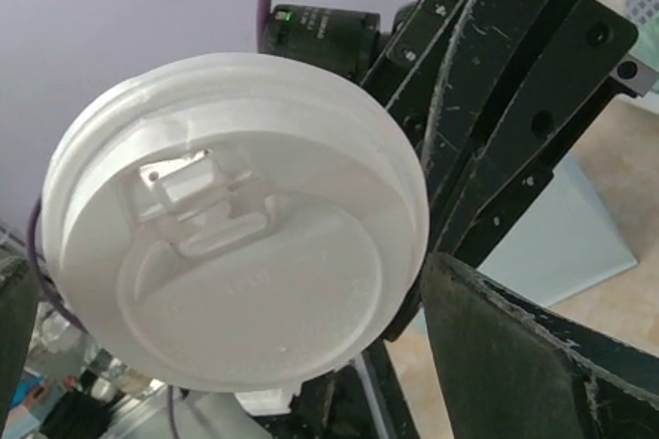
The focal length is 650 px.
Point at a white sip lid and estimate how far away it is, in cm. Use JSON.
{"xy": [234, 189], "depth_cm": 12.9}
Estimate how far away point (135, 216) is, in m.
0.132
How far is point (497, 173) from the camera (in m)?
0.189
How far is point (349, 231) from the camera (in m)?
0.137
